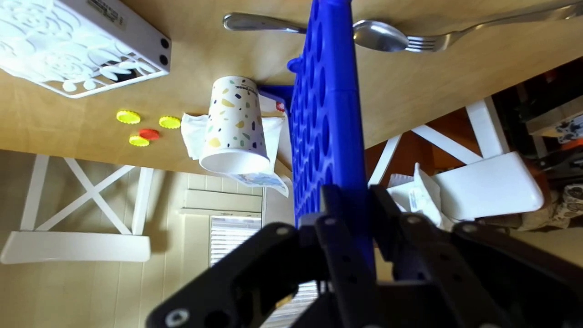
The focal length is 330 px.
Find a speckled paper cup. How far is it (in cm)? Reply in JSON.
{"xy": [233, 155], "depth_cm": 43.4}
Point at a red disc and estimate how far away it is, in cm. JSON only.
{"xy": [150, 135], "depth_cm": 57.8}
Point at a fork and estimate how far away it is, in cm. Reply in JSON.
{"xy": [432, 43], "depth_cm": 35.9}
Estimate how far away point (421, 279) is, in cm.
10.1
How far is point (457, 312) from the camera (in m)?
0.075
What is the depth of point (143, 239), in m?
1.263
